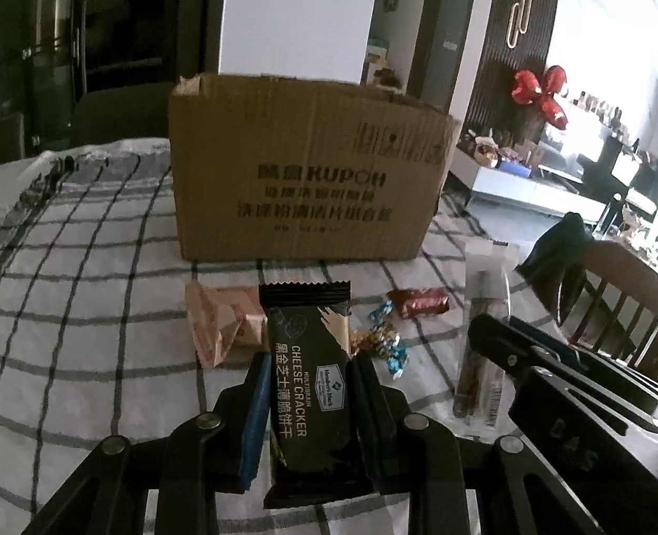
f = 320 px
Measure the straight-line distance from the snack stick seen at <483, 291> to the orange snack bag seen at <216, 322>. approx. 160mm
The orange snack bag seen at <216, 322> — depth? approx. 189mm
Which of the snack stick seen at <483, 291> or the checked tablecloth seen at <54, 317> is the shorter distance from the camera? the snack stick
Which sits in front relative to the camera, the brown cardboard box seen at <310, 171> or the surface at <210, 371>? the surface at <210, 371>
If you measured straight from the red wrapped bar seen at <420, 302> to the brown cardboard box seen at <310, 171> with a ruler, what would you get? approx. 137mm
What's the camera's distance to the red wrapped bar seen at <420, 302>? approx. 259mm
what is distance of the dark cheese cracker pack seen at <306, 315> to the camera approx. 131mm
